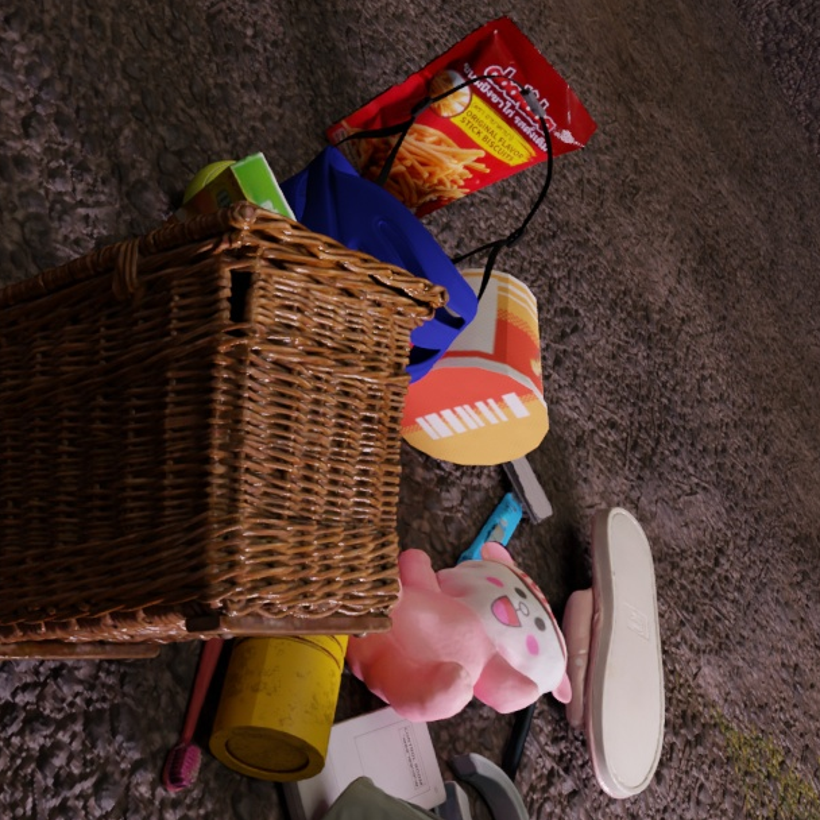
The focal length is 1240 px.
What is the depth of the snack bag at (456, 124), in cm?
105.0
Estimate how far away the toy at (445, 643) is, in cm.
90.2
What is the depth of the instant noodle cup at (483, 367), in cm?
101.6
